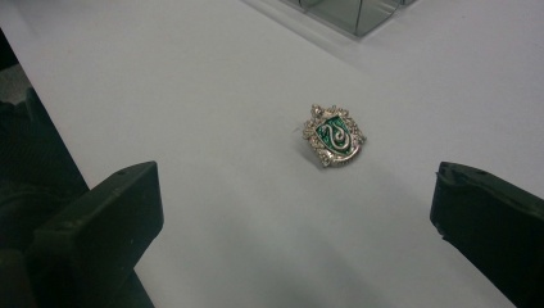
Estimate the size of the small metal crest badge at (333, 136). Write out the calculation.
Real size ~ 4.0 cm
Opposite edges: (312, 106), (351, 160)
Apparent size = sqrt((351 - 312)**2 + (160 - 106)**2) = 67 px
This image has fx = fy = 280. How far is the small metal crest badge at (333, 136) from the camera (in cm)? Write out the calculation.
Distance = focal length * real size / apparent size = 280 * 4.0 / 67 = 16.7 cm
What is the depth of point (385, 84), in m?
0.194
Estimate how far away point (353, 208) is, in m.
0.149
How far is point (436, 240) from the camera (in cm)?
13.7
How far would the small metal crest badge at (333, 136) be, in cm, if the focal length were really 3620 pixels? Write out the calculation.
Distance = focal length * real size / apparent size = 3620 * 4.0 / 67 = 216.1 cm
